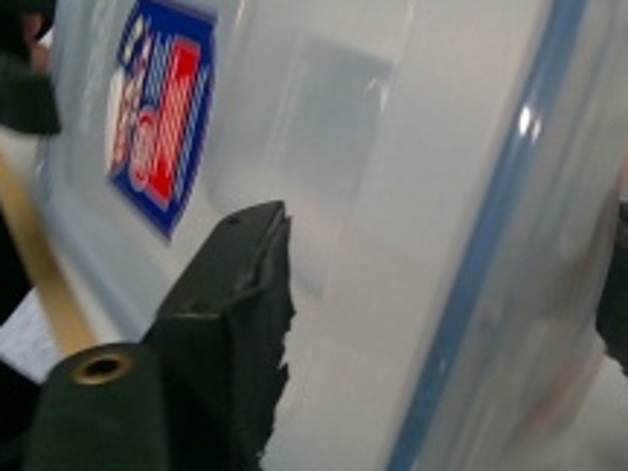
**i need the depth for pixel [135, 411]
(in m)**
0.063 m.

**i need the depth for pixel [251, 315]
(in m)**
0.077 m.

**i need the depth for pixel [7, 117]
(in m)**
0.205 m.

**i need the depth for pixel [620, 379]
(in m)**
0.142 m.

**i need the depth for pixel [248, 446]
(in m)**
0.077 m.

**i need the depth for pixel [184, 373]
(in m)**
0.073 m.

**Depth estimate for pixel [4, 193], please. (in m)**
0.400 m.

